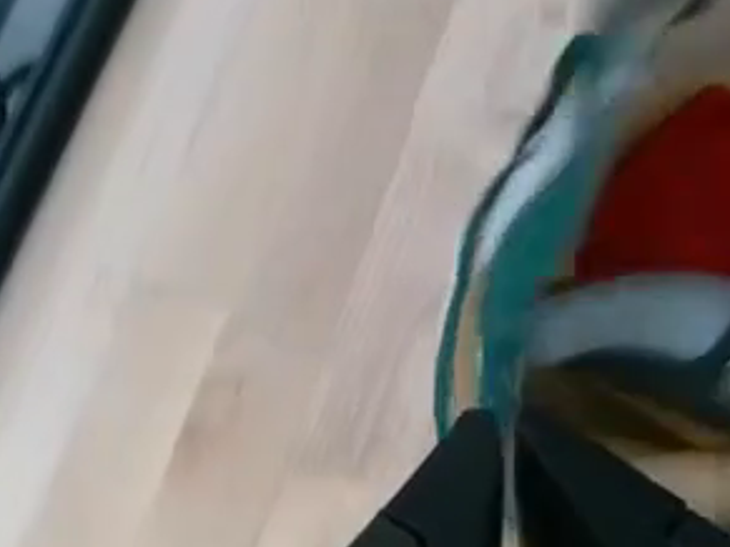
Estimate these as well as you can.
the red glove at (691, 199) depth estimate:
0.139 metres
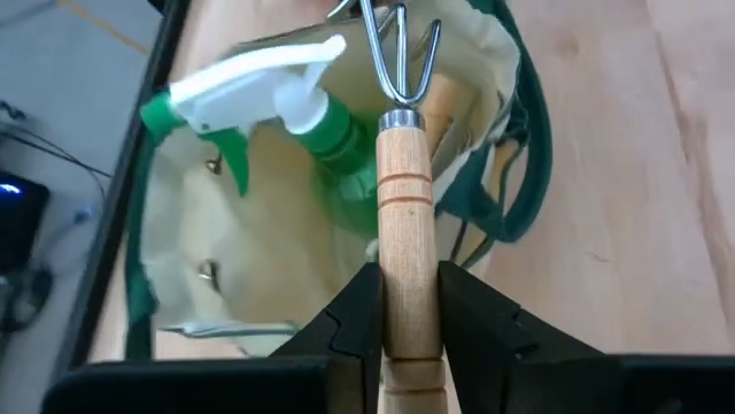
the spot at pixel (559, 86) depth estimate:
0.272 metres
